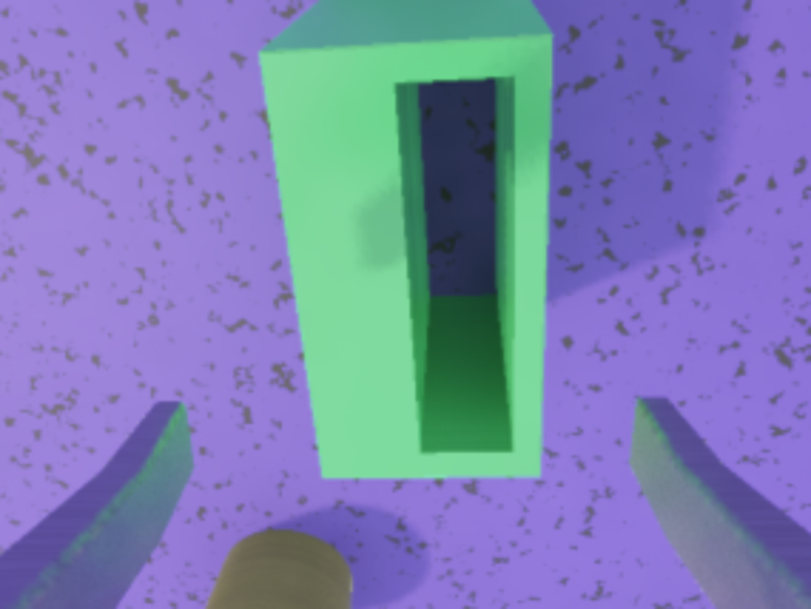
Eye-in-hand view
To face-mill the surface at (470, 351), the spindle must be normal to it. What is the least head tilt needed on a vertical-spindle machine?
90 degrees
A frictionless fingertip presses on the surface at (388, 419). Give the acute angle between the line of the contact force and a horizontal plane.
90 degrees
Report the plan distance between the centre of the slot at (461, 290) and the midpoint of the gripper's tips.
1.1 cm
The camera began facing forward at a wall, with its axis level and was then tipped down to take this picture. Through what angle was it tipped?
61 degrees
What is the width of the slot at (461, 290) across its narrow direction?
2.2 cm
